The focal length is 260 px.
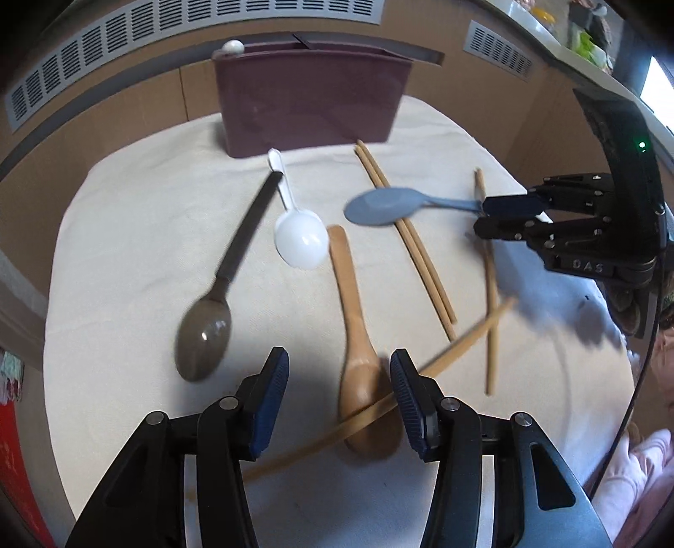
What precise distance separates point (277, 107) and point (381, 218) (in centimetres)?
13.3

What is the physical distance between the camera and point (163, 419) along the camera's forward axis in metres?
0.064

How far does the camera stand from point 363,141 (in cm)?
24.5

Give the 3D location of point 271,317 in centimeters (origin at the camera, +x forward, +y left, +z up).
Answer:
(14.0, 3.6, -1.8)

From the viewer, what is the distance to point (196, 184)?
7.55 inches

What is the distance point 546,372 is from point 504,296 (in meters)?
0.069

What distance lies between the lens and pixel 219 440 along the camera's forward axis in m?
0.058

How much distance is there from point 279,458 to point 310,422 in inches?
0.97

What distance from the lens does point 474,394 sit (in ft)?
0.417

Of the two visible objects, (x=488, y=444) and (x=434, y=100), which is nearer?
(x=488, y=444)

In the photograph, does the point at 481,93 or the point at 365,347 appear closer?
the point at 365,347

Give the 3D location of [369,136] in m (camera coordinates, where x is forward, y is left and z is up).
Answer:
(0.241, -0.034, 0.158)

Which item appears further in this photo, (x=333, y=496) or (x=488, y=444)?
(x=333, y=496)

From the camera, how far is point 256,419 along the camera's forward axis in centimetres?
7.1

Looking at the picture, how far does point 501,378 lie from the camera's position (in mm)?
133

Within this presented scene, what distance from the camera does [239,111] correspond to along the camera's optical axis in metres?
0.170

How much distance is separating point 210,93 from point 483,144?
0.657 meters

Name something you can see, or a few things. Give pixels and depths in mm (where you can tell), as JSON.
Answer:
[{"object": "white knob", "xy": [233, 46]}, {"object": "wooden spoon", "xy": [358, 337], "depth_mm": 136}, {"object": "white plastic spoon", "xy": [299, 235], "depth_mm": 161}, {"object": "white cloth", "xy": [126, 252], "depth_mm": 150}, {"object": "maroon utensil holder", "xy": [309, 105], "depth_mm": 188}, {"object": "blue spoon", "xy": [388, 205], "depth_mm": 175}]
